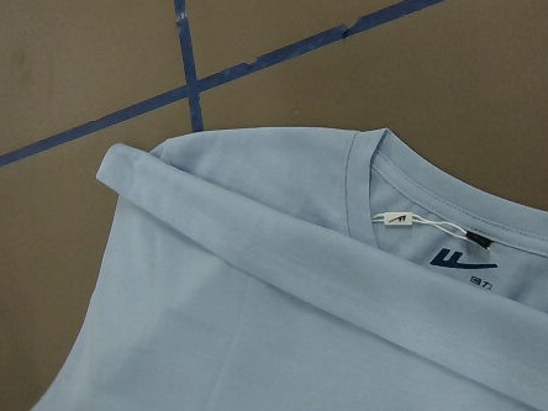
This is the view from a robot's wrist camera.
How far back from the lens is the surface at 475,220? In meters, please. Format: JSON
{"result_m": 0.321}
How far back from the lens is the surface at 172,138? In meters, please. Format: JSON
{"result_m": 0.439}
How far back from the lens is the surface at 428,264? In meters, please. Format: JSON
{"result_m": 0.333}
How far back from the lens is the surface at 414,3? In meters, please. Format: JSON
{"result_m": 0.360}
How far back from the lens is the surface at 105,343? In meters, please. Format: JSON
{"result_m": 0.442}
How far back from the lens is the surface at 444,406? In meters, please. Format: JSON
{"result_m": 0.320}
